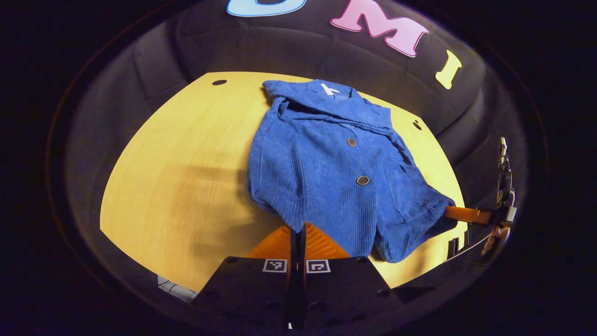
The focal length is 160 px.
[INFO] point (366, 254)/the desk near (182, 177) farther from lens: The desk near (182, 177)
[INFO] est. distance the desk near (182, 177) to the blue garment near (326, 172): 25 centimeters
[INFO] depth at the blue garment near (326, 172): 25 centimeters
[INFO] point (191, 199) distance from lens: 19 centimeters
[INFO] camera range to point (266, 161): 23 centimeters
